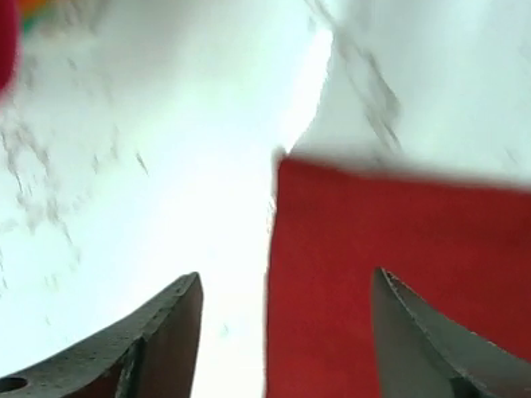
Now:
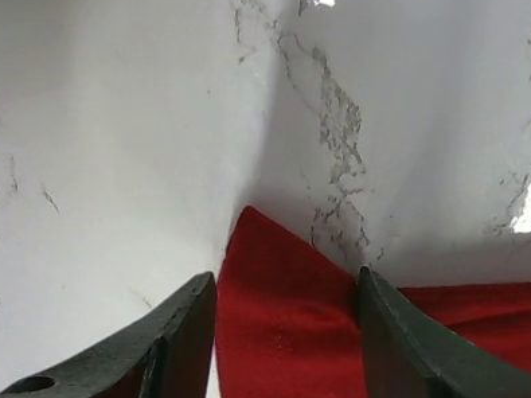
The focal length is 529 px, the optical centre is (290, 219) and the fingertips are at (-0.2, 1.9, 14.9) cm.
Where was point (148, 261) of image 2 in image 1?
[215, 214]
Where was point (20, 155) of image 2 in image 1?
[124, 126]
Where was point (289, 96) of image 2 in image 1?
[344, 84]
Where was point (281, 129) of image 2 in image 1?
[336, 111]
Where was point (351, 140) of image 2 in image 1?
[389, 121]
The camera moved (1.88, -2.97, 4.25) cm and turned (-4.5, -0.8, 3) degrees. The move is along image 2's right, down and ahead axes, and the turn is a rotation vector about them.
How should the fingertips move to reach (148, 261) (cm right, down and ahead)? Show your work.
In image 1: (215, 214)
Lens distortion: small
Without the rotation = (215, 214) rotated by (4.5, 0.8, -3) degrees = (221, 176)
Disparity in y = 176 − 261 = -85 px
Pixels from centre = 176 − 219 = -43 px
Depth = (focal length × move down − pixels from centre × move ahead) / disparity = (529 × (-2.97) − (-43) × 4.25) / (-85) = (-1571.13 − (-182.75)) / (-85) = -1388.38 / (-85) = 16.3 cm
Right of the camera = (x − centre x) × depth / focal length = (148 − 290) × 16.3 / 529 = -4.4 cm
Down from the camera = (y − centre y) × depth / focal length = (261 − 219) × 16.3 / 529 = 1.3 cm
Offset = (right, down, depth) − fingertips = (-4.4, 1.3, 16.3) − (-0.2, 1.9, 14.9) = (-4.2, -0.6, 1.4) cm
Would closing now pinch that exact spot? maybe
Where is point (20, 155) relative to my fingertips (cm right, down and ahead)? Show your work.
In image 1: (124, 126)
Lens distortion: small
Without the rotation = (124, 126) rotated by (4.5, 0.8, -3) degrees = (124, 92)
Disparity in x = 124 − 20 = 104 px
Pixels from centre = 124 − 290 = -166 px
Depth = (focal length × move right − pixels from centre × move ahead) / disparity = (529 × 1.88 − (-166) × 4.25) / 104 = (994.52 − (-705.5)) / 104 = 1700.02 / 104 = 16.3 cm
Right of the camera = (x − centre x) × depth / focal length = (20 − 290) × 16.3 / 529 = -8.3 cm
Down from the camera = (y − centre y) × depth / focal length = (155 − 219) × 16.3 / 529 = -2.0 cm
Offset = (right, down, depth) − fingertips = (-8.3, -2.0, 16.3) − (-0.2, 1.9, 14.9) = (-8.1, -3.9, 1.4) cm
Would closing now pinch that exact spot? no
